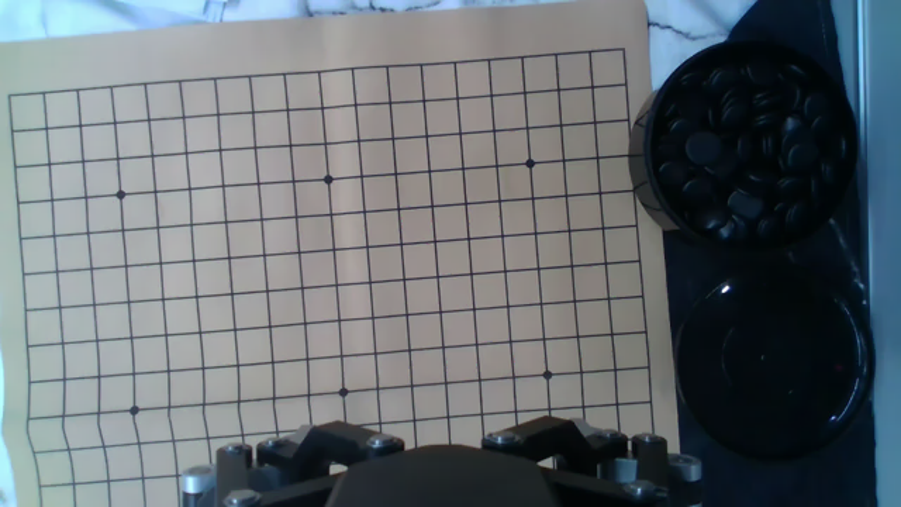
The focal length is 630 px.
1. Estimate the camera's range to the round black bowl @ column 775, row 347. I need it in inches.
16.6 in
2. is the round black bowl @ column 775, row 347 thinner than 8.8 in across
yep
